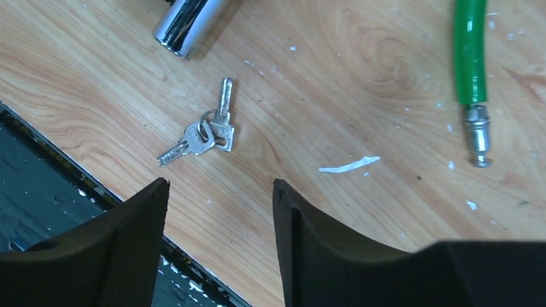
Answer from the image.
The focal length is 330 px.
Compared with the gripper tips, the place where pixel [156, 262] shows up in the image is lower.
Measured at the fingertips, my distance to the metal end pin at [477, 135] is 5 inches.
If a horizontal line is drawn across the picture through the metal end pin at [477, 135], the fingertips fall below it.
